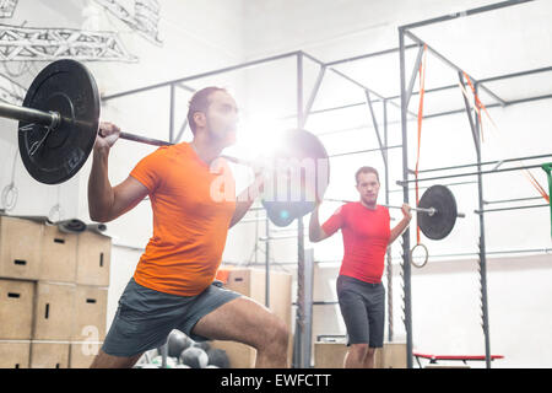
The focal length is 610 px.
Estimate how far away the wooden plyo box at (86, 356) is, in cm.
478.9
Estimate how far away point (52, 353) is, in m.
4.488
